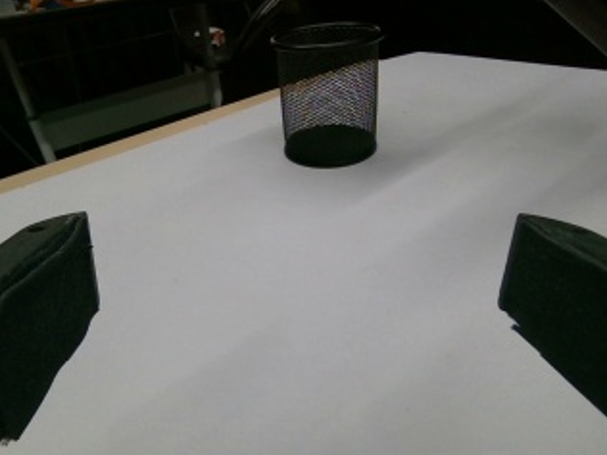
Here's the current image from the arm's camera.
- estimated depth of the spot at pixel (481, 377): 18.7 cm
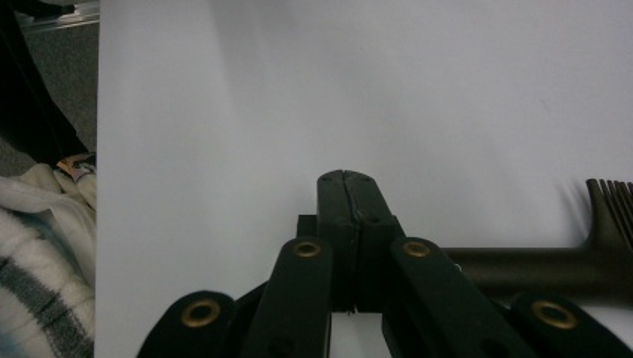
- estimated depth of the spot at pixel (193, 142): 14.3 cm
